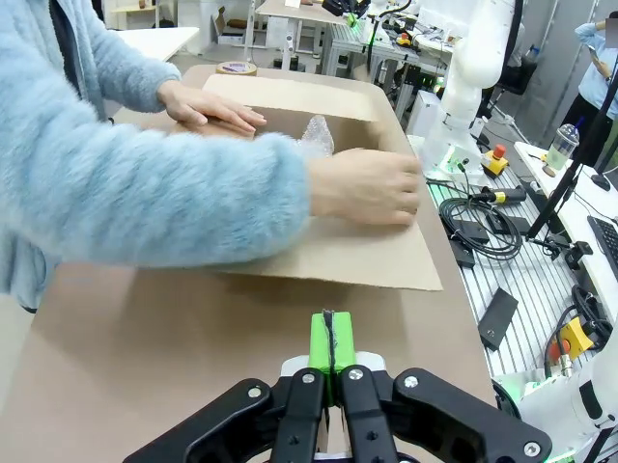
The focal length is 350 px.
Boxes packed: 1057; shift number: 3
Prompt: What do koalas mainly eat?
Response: Koalas mainly eat eucalyptus leaves.

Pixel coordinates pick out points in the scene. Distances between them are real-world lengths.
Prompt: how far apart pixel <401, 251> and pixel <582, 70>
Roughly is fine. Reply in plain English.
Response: Around 371 cm.

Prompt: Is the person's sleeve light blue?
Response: Yes, it's light blue.

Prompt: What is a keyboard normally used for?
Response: A keyboard is used for typing on a computer.

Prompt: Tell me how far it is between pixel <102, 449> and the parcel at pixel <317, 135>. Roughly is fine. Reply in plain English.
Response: It's about 51 cm.

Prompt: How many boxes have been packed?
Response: 1057 boxes have been packed.

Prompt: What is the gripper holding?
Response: Nothing, it's empty.

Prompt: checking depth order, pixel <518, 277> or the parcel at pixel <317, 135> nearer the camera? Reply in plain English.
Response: Closer: the parcel at pixel <317, 135>

